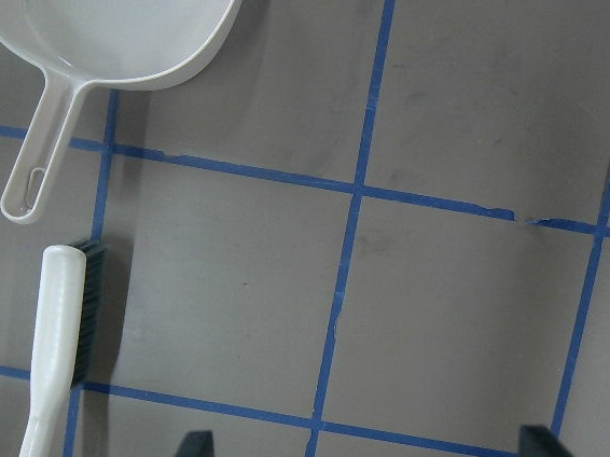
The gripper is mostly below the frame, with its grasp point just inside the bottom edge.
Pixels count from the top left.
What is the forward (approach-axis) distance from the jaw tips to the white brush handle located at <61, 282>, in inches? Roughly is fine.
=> 11
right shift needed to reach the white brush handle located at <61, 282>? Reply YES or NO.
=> NO
